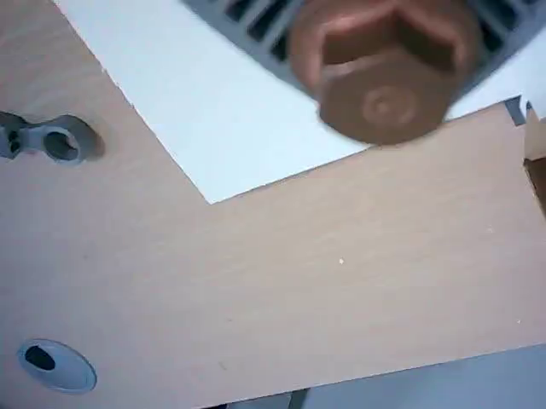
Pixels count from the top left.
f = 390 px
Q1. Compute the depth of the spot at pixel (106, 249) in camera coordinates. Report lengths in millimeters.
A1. 279 millimeters

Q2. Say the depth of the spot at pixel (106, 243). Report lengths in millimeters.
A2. 278 millimeters

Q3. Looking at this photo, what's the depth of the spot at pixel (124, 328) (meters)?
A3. 0.265 meters

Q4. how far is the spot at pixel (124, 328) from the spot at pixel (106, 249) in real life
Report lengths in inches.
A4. 2.2 inches

